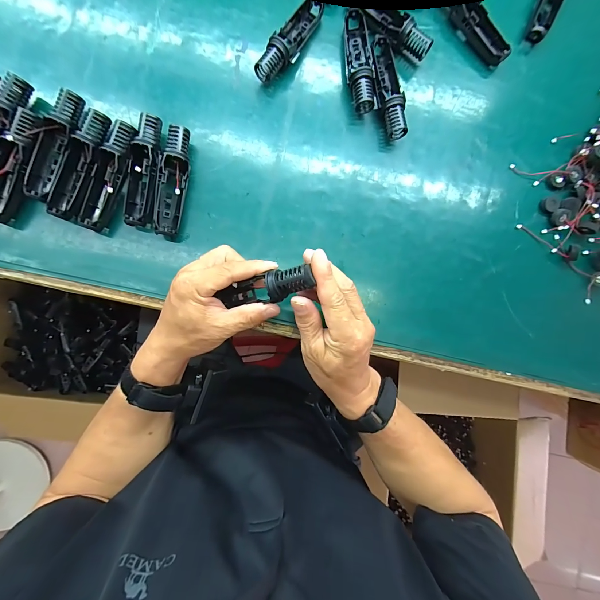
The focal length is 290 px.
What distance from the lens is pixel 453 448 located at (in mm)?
992

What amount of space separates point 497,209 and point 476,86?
167 mm

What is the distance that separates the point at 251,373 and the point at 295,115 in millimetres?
412

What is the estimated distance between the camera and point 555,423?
0.95 metres

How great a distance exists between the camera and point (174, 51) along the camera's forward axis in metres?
0.35

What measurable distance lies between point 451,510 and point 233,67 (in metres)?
0.56

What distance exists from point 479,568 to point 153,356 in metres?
0.34

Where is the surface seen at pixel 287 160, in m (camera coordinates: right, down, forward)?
(-0.016, -0.173, 0.359)

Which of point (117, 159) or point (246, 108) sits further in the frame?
point (246, 108)

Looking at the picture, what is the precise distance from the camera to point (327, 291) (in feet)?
0.85

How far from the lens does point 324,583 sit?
7.53 inches

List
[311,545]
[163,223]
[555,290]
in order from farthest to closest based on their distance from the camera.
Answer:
[555,290] → [163,223] → [311,545]

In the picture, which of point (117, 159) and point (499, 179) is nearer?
point (117, 159)

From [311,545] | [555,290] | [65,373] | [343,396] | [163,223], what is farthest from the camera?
[65,373]

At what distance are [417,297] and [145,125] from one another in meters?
0.37

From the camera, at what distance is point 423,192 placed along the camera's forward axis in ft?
1.21

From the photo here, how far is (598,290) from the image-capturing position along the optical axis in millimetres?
373

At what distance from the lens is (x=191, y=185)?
0.34 metres

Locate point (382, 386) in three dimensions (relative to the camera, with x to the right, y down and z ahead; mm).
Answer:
(92, 97, 324)

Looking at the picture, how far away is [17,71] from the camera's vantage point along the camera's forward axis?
1.094 feet

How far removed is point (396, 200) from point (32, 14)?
0.49 meters

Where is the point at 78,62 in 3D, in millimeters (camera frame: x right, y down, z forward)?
(-264, -283, 345)

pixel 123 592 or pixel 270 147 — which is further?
pixel 270 147
